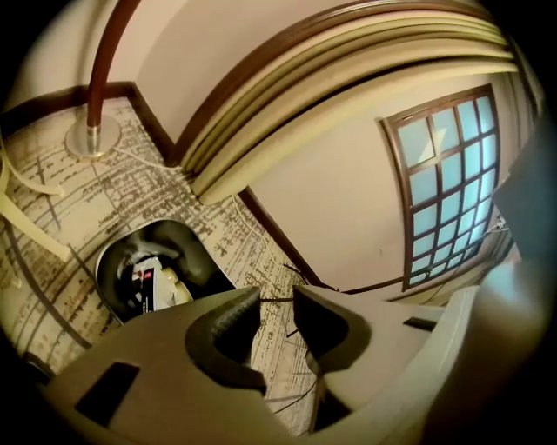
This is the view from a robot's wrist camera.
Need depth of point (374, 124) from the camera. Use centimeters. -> ~45.5 centimeters
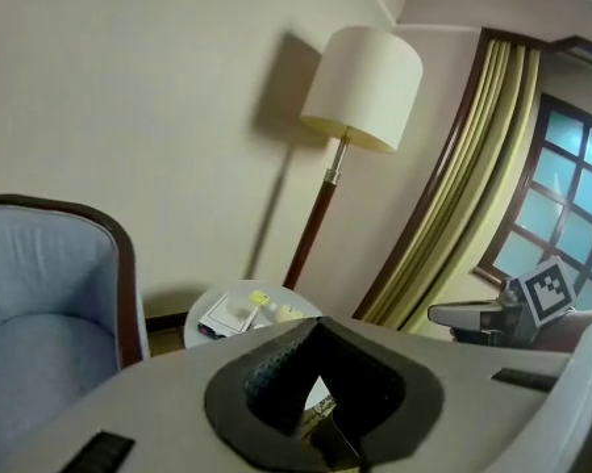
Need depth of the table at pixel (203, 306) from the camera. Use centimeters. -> ~58.5 centimeters
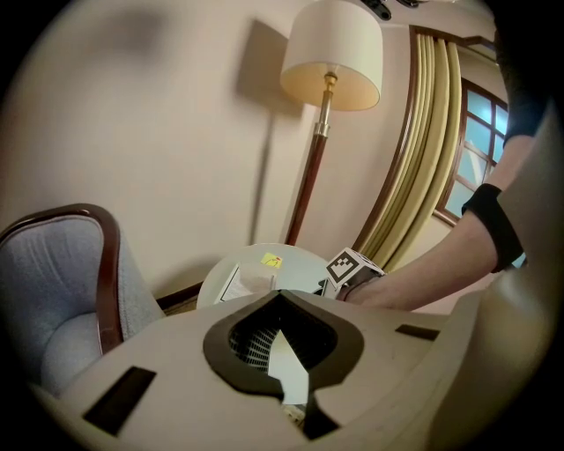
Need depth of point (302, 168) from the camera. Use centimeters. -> ~94.6 centimeters
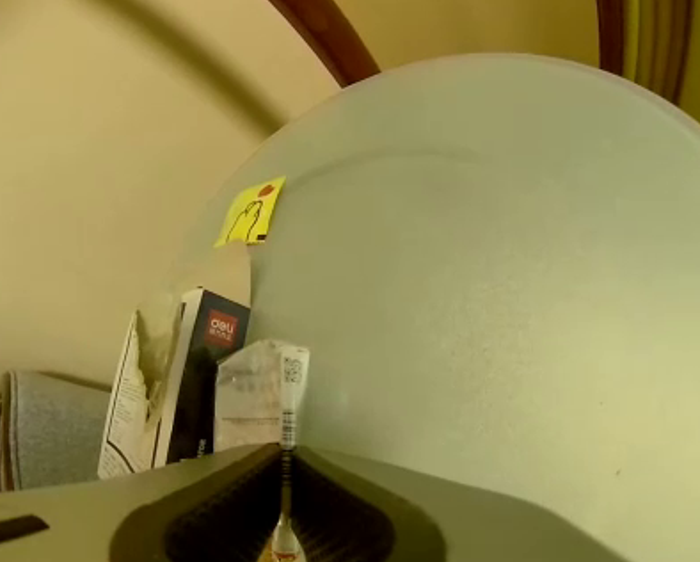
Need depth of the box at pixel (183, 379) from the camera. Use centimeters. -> ~11.9 centimeters
